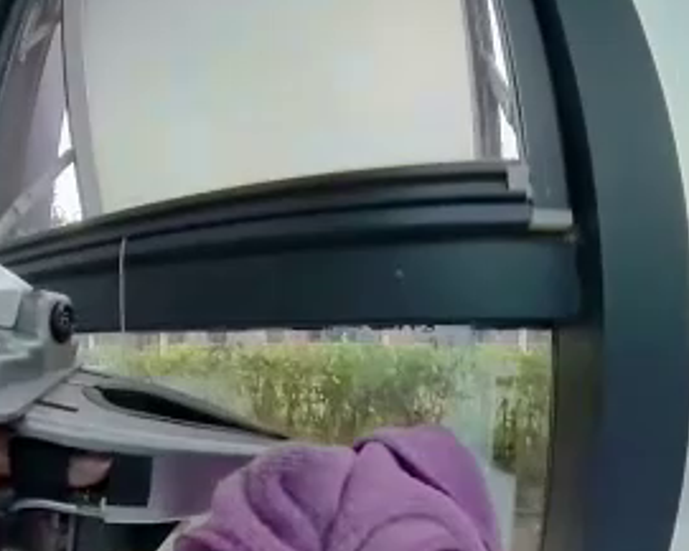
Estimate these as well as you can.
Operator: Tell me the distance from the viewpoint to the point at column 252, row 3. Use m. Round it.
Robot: It's 0.60 meters away.
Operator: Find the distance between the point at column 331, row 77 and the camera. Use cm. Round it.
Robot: It's about 56 centimeters away.
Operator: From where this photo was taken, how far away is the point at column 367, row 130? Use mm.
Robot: 551 millimeters, roughly.
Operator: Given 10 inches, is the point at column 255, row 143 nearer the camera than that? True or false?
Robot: false
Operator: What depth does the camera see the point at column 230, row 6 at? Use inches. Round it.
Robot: Its depth is about 24 inches.
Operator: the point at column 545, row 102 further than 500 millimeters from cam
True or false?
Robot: false
